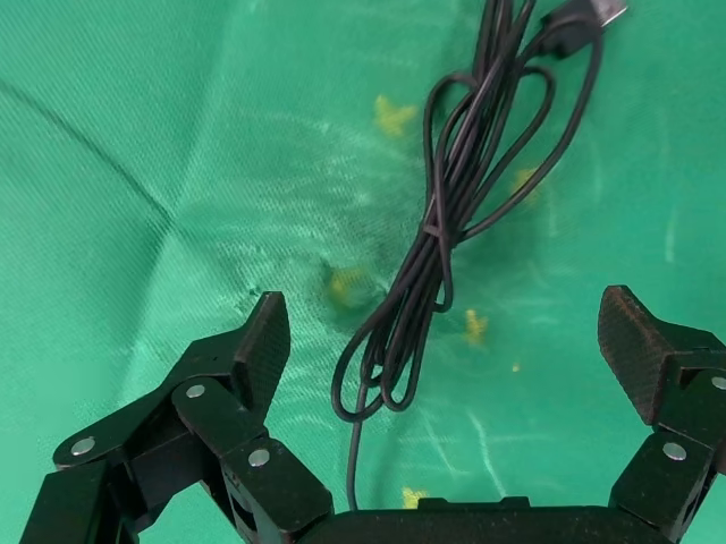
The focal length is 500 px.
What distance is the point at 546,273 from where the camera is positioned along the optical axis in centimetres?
19.5

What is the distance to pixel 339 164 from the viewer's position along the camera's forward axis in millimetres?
176

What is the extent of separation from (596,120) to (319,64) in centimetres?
10.6

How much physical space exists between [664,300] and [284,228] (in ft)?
0.54

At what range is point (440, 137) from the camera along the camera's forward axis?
6.91 inches

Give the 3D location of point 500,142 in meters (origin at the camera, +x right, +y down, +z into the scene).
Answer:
(0.052, -0.049, 0.183)

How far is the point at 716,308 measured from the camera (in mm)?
211

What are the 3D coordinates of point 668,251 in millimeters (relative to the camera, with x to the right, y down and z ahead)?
(132, -9, 201)

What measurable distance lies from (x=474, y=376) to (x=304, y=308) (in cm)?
7.6

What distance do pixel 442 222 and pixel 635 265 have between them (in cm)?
9.3

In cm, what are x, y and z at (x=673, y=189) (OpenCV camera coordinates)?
(12.9, -3.4, 19.4)

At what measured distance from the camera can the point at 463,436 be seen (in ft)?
0.68

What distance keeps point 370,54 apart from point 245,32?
0.135 feet

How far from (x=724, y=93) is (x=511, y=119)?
94 mm

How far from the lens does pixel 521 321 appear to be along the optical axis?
7.83 inches

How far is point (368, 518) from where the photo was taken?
0.07 metres

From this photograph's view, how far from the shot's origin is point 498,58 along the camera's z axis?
0.551ft

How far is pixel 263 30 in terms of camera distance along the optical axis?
16.6 cm
